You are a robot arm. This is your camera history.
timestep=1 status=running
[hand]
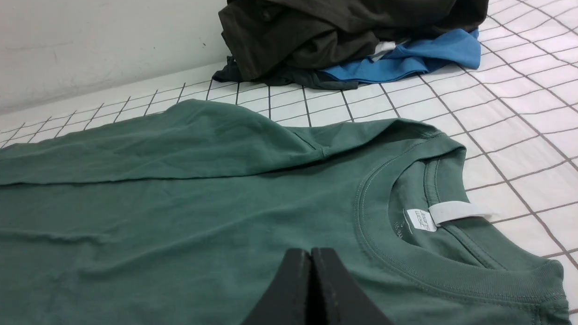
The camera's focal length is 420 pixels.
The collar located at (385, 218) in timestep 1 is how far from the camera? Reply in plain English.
Along the camera's viewing axis, the collar located at (385, 218) in timestep 1 is 34.0 cm out.
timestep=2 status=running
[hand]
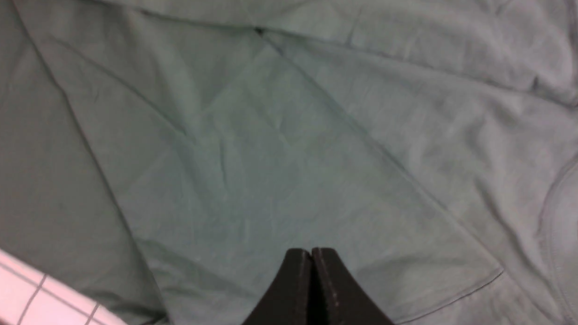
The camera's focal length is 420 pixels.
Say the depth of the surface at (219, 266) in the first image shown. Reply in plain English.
The surface at (219, 266) in the first image shown has a depth from the camera of 34.3 cm.
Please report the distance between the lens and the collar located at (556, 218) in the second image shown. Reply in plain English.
Seen from the camera, the collar located at (556, 218) in the second image shown lies at a depth of 32.0 cm.
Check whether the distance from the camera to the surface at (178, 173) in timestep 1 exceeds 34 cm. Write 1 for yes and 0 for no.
1
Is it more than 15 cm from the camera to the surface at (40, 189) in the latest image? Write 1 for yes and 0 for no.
1
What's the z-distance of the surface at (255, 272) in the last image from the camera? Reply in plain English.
The surface at (255, 272) in the last image is at a depth of 33.2 cm.
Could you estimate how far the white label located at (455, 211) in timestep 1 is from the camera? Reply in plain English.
The distance from the camera to the white label located at (455, 211) in timestep 1 is 32.3 cm.
